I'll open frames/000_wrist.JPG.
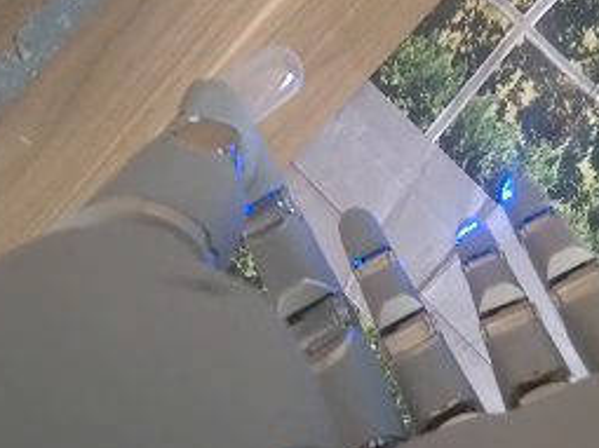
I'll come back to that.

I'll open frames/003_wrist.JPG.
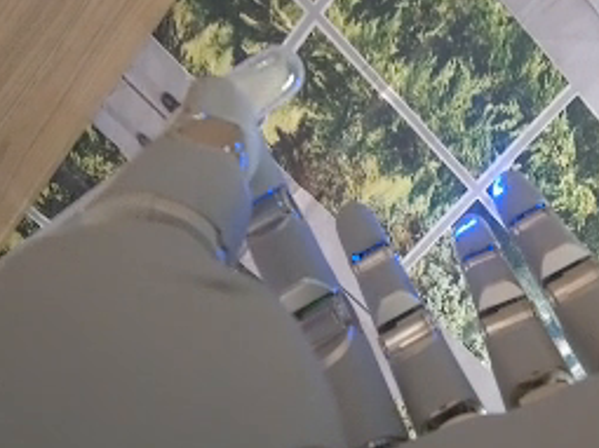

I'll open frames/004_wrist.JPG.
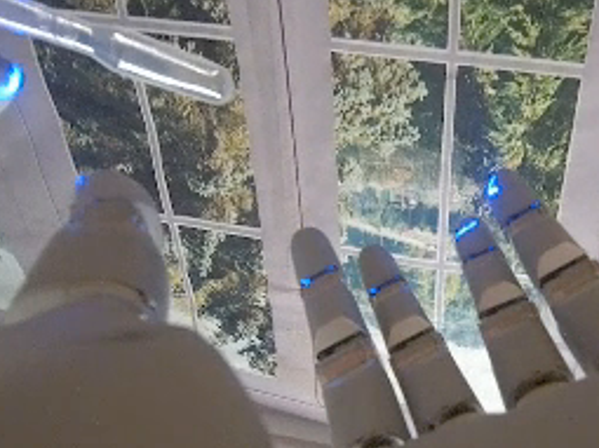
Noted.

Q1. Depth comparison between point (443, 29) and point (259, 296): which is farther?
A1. point (259, 296)

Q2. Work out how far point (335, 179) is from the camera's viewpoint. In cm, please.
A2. 56.8

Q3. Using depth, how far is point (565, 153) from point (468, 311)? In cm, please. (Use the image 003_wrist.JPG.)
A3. 16.6

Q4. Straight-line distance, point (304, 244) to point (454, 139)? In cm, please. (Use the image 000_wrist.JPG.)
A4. 36.9

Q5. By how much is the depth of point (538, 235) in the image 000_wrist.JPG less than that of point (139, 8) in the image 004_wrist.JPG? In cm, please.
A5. 46.7

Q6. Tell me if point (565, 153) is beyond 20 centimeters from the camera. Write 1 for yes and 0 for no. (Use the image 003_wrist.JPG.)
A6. 1

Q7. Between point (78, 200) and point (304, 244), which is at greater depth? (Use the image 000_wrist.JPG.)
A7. point (78, 200)

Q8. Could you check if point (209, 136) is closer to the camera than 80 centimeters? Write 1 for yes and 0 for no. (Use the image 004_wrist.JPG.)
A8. 1

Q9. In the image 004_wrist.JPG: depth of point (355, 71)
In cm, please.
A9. 51.5

